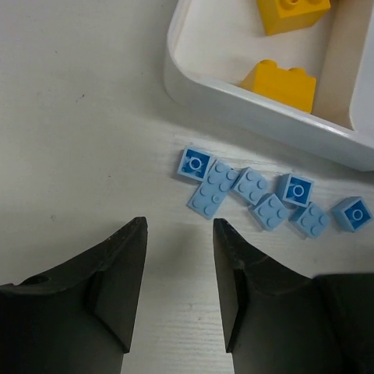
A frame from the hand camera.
Query: Need depth of the tray at pixel x=272, y=129 from the camera.
Result: 16.3 centimeters
Query: what is distance of the surface at x=136, y=334 to the camera
Result: 16.9 centimeters
Query: How far away from the viewer does the surface at x=174, y=338 sit?
Result: 17.1 centimeters
Query: What's the depth of the surface at x=132, y=107 in this frame?
Result: 17.2 centimeters
